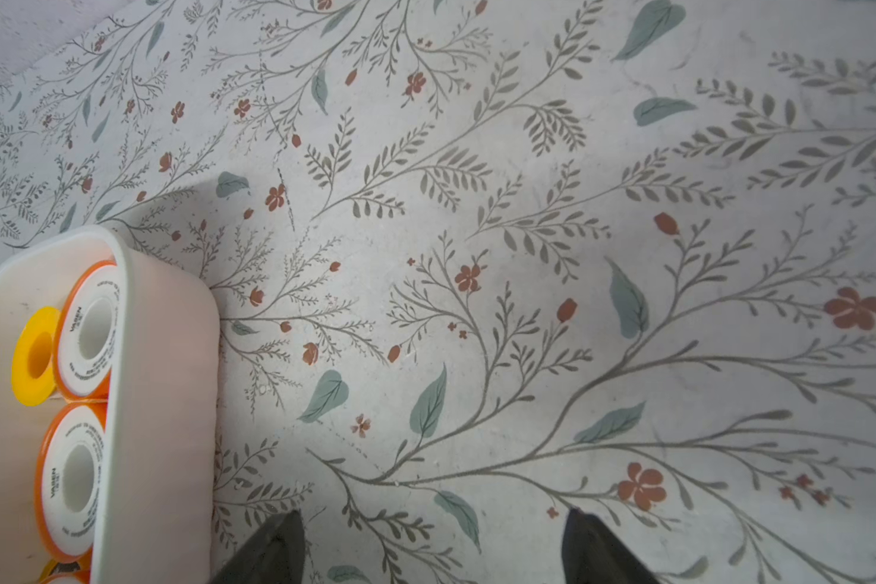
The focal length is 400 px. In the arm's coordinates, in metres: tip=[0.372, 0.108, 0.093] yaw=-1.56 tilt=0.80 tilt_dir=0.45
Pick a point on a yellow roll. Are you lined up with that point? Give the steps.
Yellow roll: pixel (34, 377)
Spot straight below the gripper: (511, 487)
Error right in the picture ≈ -0.287 m
Error up in the picture ≈ 0.047 m
Picture right, in the arm's axes = (cos(yaw), sin(yaw)) = (cos(-1.56), sin(-1.56)) = (0.011, -1.000)
Picture up, in the arm's axes = (-sin(yaw), cos(yaw)) = (1.000, 0.011)
Move = error right × picture right + error up × picture up = -0.287 × (0.011, -1.000) + 0.047 × (1.000, 0.011) = (0.044, 0.288) m
New position = tip + move = (0.372, 0.108) + (0.044, 0.288) = (0.416, 0.396) m
Distance to move = √(0.044² + 0.288²) = 0.291 m
Lined up (within 0.02 m)? 0.291 ≥ 0.02, so no
